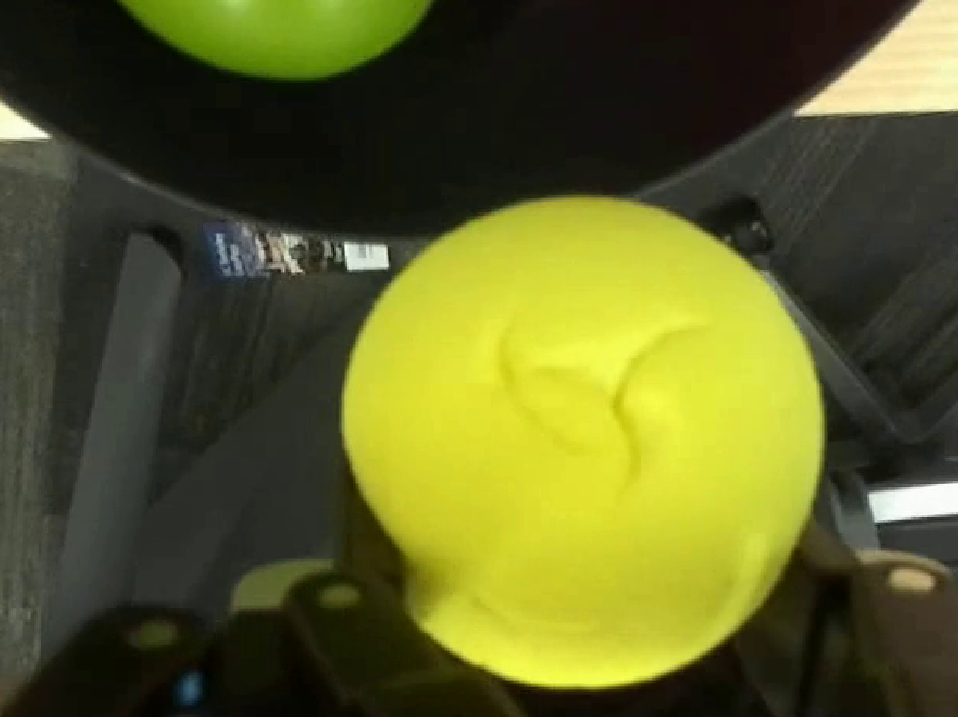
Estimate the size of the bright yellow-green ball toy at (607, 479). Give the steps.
Physical size: about 6.4 cm
Edge pixels: (498, 213), (684, 664)
Apparent size = sqrt((684 - 498)^2 + (664 - 213)^2) = 488 px
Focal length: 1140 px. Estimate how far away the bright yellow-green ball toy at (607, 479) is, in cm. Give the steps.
Depth = focal length * physical size / apparent size = 1140 * 6.4 / 488 = 15.0 cm
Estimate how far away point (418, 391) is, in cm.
14.7
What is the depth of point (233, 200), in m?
0.194
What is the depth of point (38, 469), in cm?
165.3
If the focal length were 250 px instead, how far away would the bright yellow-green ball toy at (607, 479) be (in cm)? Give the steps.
Depth = focal length * physical size / apparent size = 250 * 6.4 / 488 = 3.3 cm
